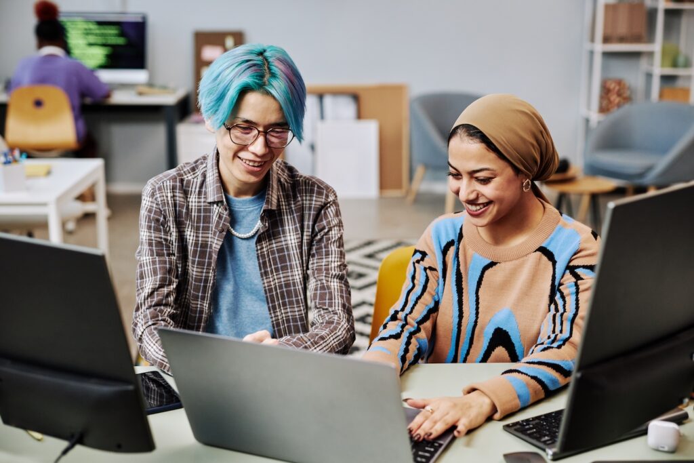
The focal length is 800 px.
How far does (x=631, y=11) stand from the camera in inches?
211

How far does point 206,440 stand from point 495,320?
2.26 feet

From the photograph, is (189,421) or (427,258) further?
(427,258)

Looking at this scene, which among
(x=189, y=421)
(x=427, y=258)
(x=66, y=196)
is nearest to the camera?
(x=189, y=421)

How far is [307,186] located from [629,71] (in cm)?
460

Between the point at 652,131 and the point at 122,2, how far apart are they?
147 inches

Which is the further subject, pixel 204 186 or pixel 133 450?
pixel 204 186

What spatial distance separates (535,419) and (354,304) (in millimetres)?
2388

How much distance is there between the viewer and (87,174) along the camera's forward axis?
3484 millimetres

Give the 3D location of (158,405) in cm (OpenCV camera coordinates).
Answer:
(-32, 30, 137)

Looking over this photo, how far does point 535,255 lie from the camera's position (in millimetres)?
1610

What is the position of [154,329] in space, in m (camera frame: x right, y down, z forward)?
(-0.39, 0.20, 1.61)

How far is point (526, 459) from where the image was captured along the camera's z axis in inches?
46.6

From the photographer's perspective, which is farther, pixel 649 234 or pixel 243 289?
pixel 243 289

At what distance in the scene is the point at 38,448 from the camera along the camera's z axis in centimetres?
125

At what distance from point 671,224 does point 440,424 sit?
48cm

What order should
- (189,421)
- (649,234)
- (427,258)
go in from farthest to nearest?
1. (427,258)
2. (189,421)
3. (649,234)

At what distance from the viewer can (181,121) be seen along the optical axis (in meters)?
5.84

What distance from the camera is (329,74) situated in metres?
5.91

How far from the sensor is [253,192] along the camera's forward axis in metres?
1.81

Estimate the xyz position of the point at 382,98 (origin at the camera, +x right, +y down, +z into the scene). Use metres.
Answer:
(0.26, -0.98, 5.92)

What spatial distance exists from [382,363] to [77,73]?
4.61 m

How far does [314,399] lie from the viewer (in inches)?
41.7
